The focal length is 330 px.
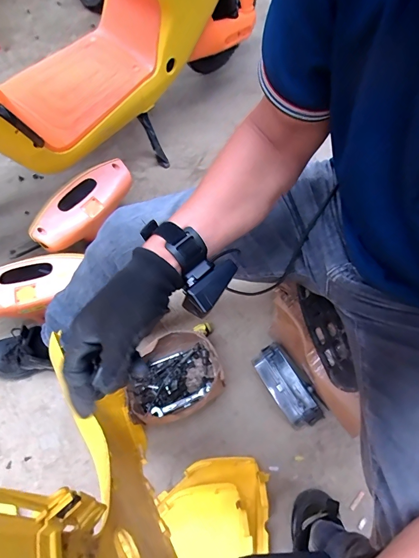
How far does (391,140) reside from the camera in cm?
23.3

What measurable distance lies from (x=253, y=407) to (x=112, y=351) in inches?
20.94

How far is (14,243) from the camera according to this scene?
100.1cm

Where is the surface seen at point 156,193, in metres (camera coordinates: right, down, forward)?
(-0.172, -0.275, 1.082)

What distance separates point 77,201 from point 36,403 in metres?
0.499

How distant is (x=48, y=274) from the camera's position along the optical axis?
760mm

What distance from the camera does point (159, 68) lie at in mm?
937

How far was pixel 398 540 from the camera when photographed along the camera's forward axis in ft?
0.771

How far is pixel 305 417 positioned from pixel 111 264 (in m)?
0.506

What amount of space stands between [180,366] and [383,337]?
1.633ft

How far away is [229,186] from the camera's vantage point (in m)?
0.364

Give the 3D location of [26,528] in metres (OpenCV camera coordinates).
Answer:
(-0.113, 0.154, 0.206)

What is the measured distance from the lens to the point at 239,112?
4.167ft

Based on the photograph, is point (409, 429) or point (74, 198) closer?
point (409, 429)

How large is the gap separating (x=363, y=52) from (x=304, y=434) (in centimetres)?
71.3

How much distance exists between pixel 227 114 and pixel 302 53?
109.5cm

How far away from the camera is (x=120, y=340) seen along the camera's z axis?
0.996 feet

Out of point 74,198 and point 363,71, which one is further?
point 74,198

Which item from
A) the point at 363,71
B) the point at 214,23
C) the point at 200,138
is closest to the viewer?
the point at 363,71

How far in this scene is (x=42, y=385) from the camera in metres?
0.791

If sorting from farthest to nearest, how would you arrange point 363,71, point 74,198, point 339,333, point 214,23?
point 214,23
point 74,198
point 339,333
point 363,71

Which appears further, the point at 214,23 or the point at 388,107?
the point at 214,23

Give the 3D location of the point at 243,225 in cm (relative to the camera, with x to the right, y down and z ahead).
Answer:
(3.9, -6.1, 37.9)
